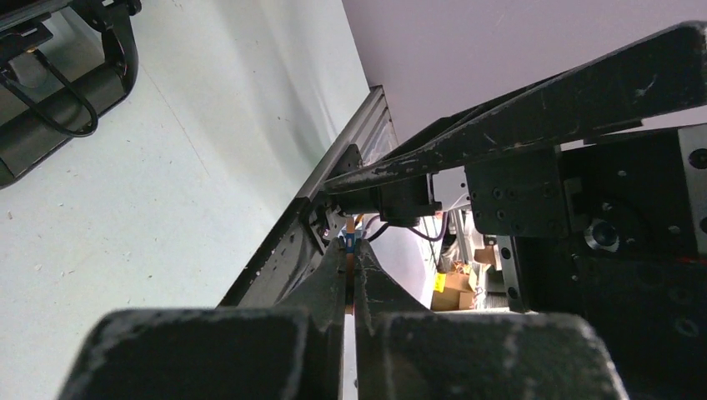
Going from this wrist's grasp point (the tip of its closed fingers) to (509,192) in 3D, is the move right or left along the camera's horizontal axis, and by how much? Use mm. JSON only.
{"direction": "right", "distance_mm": 69}

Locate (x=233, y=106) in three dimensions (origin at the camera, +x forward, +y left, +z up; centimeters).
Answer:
(36.4, 12.5, 9.6)

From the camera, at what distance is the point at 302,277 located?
447 millimetres

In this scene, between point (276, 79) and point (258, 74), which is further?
point (276, 79)

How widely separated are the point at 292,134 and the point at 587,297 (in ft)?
1.253

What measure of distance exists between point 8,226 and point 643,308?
0.304 metres

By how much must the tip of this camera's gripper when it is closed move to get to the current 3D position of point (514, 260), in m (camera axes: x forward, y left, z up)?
(0.017, -0.075, -0.009)

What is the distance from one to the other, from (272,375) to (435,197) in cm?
44.0

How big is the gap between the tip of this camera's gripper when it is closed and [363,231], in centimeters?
46.8

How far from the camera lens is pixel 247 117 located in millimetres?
381

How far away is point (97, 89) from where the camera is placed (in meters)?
0.226

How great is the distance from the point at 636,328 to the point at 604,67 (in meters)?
0.089

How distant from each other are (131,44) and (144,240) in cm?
14.0

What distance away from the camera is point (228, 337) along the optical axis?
1.29 inches

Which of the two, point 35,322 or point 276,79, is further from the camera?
point 276,79

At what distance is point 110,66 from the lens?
235mm

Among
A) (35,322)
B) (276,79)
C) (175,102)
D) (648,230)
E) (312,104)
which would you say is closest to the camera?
(648,230)

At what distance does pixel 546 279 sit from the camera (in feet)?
0.525

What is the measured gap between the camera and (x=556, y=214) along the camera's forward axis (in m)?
0.140

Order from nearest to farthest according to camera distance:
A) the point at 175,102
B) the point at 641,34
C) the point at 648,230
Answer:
1. the point at 648,230
2. the point at 175,102
3. the point at 641,34

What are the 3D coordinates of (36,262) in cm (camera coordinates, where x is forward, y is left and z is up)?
(21.0, 18.9, -3.6)

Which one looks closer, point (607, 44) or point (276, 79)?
point (276, 79)

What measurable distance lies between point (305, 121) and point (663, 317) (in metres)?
0.431

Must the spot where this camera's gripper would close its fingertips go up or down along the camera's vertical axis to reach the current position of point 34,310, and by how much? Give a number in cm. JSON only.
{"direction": "down", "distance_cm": 4.5}

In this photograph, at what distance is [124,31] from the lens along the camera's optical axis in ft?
0.762

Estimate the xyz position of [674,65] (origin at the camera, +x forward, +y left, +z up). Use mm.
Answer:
(91, -82, 35)

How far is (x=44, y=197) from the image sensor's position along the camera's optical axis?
0.216 metres
